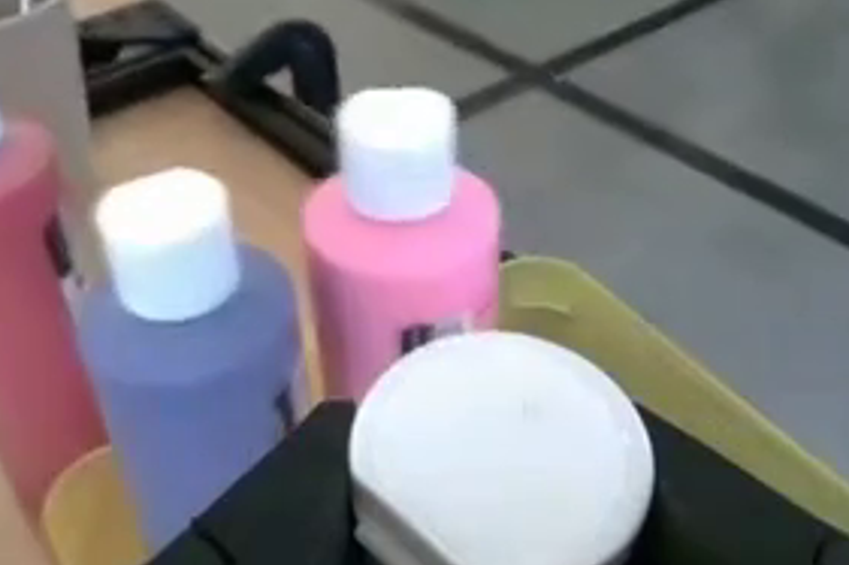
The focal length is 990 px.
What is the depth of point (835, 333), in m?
1.567
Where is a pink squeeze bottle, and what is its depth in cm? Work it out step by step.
Position in the image: (406, 213)
Opposite edges: (306, 251), (501, 225)
Span in the image = sqrt((501 - 306)**2 + (251 - 225)**2) = 197 px
Real span ~ 4.8 cm
Distance from the camera = focal length * real span / span in the image = 990 * 4.8 / 197 = 24.1 cm
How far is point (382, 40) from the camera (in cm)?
240.2
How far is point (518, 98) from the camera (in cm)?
216.9
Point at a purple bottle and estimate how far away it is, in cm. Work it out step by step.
Position in the image: (191, 330)
Opposite edges: (94, 381), (298, 315)
Span in the image = sqrt((298 - 94)**2 + (381 - 315)**2) = 214 px
Real span ~ 4.6 cm
Distance from the camera = focal length * real span / span in the image = 990 * 4.6 / 214 = 21.3 cm
